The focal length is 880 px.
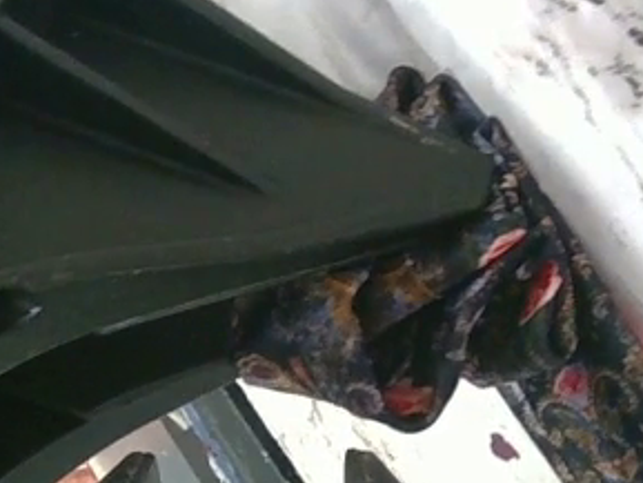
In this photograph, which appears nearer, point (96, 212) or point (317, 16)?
point (96, 212)

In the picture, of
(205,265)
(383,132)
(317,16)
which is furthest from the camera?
(317,16)

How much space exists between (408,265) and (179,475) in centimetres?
40.3

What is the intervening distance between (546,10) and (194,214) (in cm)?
5.9

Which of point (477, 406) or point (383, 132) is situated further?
point (477, 406)

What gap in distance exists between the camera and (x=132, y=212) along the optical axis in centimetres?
13.3

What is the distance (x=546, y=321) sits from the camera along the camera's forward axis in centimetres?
14.3

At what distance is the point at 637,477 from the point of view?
14.4cm

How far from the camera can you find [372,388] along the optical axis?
14.2 cm

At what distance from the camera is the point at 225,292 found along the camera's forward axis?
13.3 cm

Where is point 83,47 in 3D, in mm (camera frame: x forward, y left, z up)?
(150, 40, 32)

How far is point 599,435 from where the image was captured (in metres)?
0.149

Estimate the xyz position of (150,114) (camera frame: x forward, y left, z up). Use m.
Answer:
(0.136, 0.026, 0.019)

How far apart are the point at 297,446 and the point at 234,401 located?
57 millimetres

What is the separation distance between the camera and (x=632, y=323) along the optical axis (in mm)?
143

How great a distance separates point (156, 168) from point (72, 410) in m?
0.044

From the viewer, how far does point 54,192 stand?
0.436ft

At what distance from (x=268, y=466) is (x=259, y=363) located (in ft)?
0.734

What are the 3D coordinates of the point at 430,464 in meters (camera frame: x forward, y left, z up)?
(0.227, -0.029, -0.059)

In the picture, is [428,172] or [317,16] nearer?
[428,172]

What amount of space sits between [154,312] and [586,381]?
0.073m

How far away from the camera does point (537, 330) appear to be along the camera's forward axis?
5.62 inches

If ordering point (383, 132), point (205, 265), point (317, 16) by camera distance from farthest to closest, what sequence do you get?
point (317, 16)
point (383, 132)
point (205, 265)
